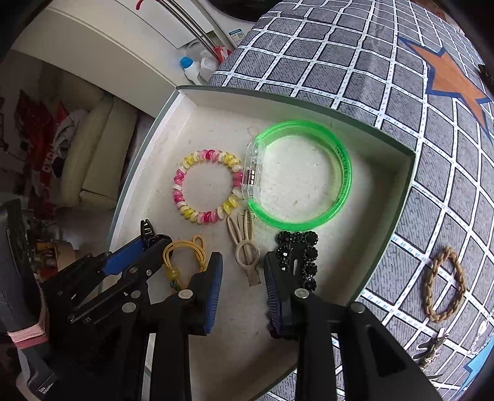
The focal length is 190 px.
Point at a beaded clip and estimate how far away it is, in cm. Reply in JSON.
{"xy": [303, 250], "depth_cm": 11.7}
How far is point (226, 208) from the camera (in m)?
0.140
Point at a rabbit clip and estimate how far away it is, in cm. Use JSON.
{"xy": [245, 252], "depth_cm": 13.6}
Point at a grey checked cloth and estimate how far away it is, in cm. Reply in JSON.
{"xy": [370, 77], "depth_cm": 11.0}
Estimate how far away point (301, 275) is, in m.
0.114
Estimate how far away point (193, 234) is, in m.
0.158
